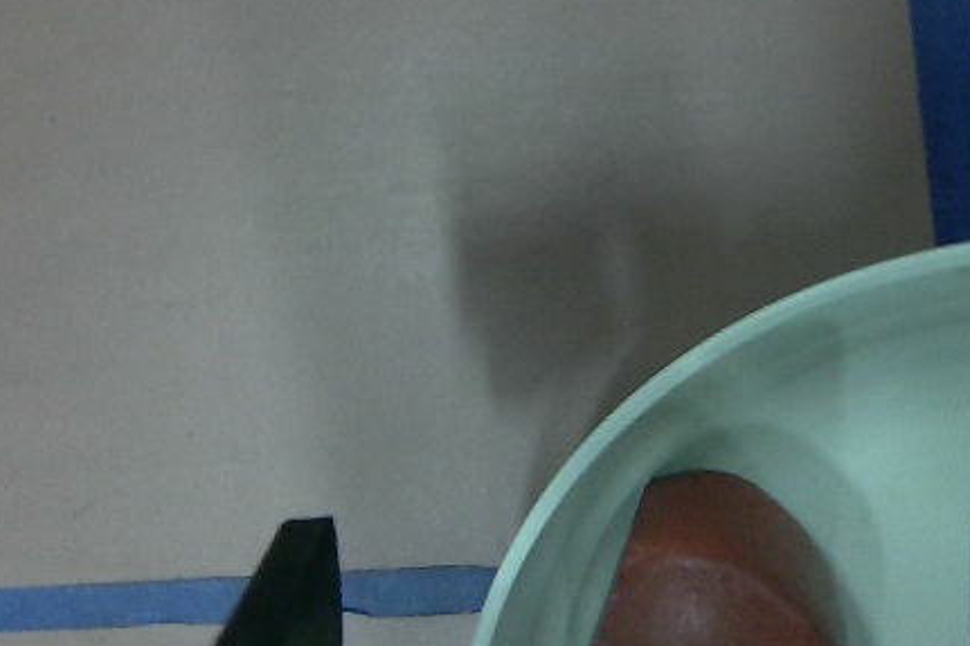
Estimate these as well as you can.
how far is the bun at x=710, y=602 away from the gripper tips Around 14 mm to the bun at x=710, y=602.
